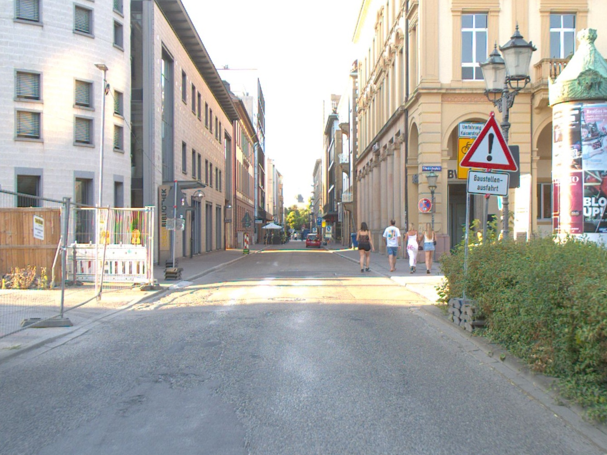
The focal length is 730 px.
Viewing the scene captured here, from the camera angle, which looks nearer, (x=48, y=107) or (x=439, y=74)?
(x=48, y=107)

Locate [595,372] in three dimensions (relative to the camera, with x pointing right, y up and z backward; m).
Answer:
(2.61, -1.24, -6.45)

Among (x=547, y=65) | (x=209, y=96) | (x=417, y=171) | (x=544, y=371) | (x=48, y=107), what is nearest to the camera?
(x=544, y=371)

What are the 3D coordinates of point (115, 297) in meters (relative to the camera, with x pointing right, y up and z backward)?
(-4.25, -1.52, -16.61)

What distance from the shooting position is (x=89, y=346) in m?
10.2

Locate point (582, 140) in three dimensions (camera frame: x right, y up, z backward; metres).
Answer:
(5.59, 1.66, -14.49)

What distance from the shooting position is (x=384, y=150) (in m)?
44.9

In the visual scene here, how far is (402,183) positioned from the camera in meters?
36.3

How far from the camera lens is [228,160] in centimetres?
6690

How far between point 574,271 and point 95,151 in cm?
2128

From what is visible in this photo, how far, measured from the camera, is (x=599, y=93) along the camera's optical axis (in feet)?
47.1

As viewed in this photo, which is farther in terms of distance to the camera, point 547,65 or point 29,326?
point 547,65

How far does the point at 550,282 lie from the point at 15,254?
1597cm

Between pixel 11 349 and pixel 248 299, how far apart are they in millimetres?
6343

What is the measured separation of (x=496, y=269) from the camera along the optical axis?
903cm

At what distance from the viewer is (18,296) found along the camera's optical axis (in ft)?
53.6

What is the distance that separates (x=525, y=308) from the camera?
7995 millimetres

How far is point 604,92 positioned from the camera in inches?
565

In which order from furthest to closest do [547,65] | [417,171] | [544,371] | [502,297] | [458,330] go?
[417,171], [547,65], [458,330], [502,297], [544,371]

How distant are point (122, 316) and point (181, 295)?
159 inches

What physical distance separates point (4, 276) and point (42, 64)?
8178 millimetres

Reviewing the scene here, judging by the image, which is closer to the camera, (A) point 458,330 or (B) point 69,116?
(A) point 458,330

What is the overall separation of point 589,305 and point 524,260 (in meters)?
2.81
